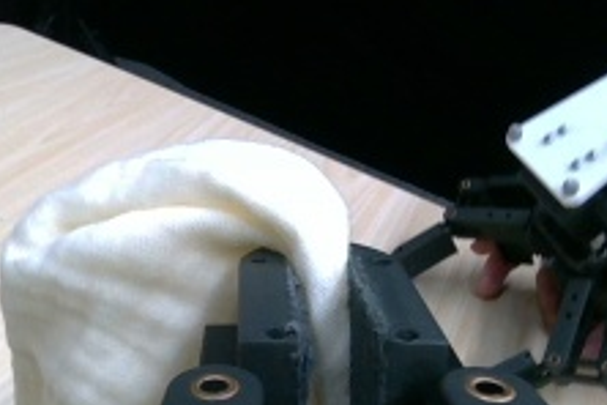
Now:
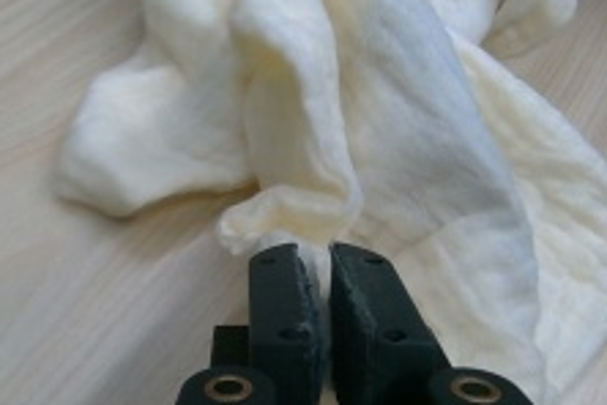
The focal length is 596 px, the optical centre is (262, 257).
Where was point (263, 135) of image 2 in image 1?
out of view
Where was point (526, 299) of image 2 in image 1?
out of view
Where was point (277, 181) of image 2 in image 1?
out of view
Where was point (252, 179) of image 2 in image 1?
out of view
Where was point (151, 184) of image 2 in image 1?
out of view
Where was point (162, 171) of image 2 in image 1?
out of view
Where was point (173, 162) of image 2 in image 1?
out of view
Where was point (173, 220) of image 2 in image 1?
out of view
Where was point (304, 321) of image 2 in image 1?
on the gripper
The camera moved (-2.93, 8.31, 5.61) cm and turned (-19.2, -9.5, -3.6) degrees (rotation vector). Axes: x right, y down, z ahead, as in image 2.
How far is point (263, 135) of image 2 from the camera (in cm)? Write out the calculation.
In image 1: out of view, so can't triangulate
Depth by eye ≈ 13.9 cm
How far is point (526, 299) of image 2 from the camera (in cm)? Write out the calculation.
In image 1: out of view, so can't triangulate
Depth by eye ≈ 11.1 cm
